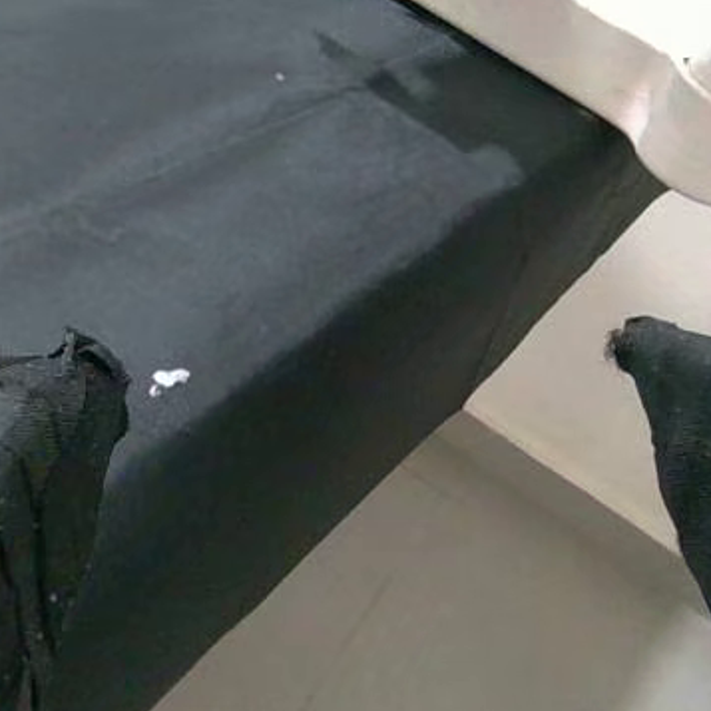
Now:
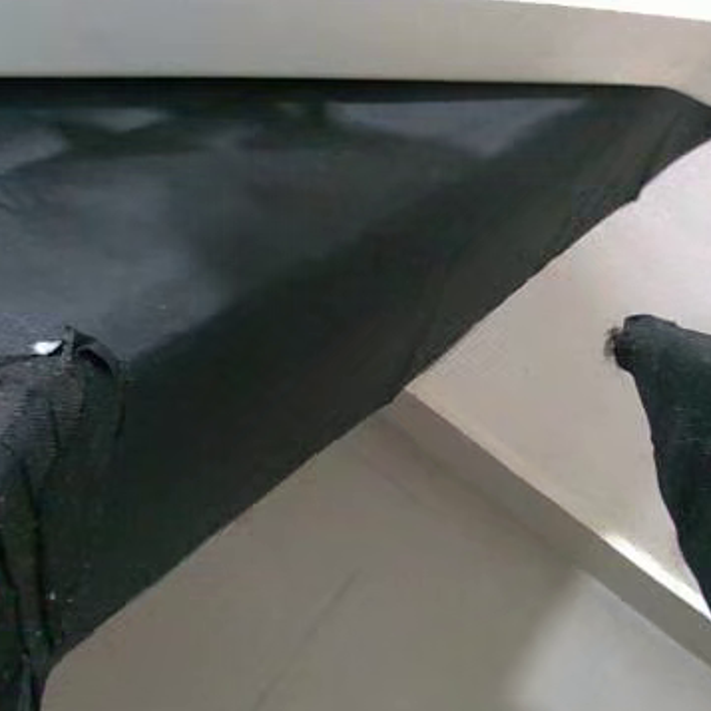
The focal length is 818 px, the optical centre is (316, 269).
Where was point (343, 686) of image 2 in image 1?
[389, 687]
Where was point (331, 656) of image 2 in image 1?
[376, 658]
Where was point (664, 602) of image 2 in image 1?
hidden
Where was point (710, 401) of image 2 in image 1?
on the gripper
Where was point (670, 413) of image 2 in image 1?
on the gripper
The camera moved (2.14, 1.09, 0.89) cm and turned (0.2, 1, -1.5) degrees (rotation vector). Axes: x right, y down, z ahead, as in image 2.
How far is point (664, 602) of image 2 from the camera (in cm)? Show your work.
Match in image 1: hidden, so can't triangulate
Estimated depth ≈ 96.6 cm
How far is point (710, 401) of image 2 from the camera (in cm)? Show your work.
Match in image 1: it moves with the camera, so can't triangulate
Estimated depth ≈ 8.5 cm
